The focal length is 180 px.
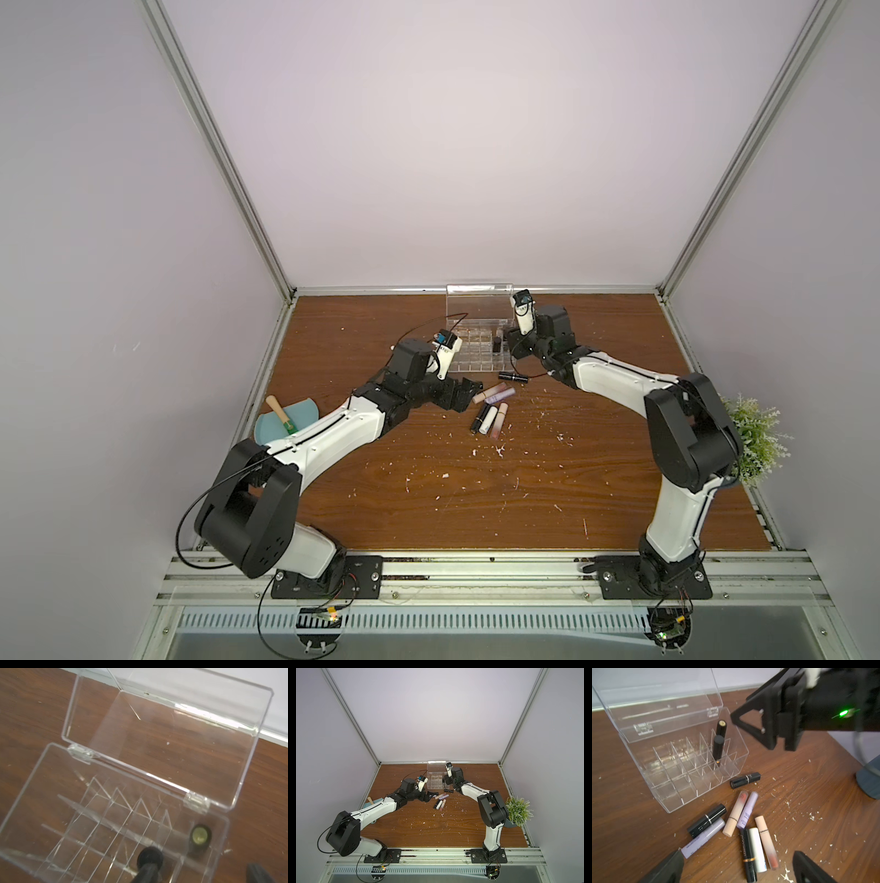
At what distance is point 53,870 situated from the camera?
241 millimetres

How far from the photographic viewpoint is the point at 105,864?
0.750 feet

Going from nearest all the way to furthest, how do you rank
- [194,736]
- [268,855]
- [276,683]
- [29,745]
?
[268,855] → [276,683] → [194,736] → [29,745]

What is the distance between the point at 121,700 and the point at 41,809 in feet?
0.785

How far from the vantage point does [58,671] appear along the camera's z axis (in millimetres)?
481

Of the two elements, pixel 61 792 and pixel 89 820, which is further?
pixel 61 792

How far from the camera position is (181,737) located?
0.316 m

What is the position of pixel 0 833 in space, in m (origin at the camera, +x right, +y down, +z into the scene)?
(-0.171, 0.067, 0.281)

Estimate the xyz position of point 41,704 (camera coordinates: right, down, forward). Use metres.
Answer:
(-0.194, -0.133, 0.420)

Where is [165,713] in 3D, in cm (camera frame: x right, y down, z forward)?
(4.5, -11.6, 35.6)

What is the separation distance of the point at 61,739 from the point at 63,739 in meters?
0.015

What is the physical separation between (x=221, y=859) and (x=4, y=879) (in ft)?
0.803

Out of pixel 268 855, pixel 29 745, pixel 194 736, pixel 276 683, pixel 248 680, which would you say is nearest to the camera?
pixel 268 855

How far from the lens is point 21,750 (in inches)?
14.10

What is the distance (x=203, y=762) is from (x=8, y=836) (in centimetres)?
27.4

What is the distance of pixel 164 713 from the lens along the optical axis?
0.356 meters

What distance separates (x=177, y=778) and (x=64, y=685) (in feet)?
1.111

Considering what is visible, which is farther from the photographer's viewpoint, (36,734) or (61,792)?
(36,734)

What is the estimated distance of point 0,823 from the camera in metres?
0.290

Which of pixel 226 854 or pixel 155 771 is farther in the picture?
pixel 155 771

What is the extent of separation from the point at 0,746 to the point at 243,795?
1.323ft

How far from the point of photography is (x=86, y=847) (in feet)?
0.805

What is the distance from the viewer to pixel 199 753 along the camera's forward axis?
289 millimetres
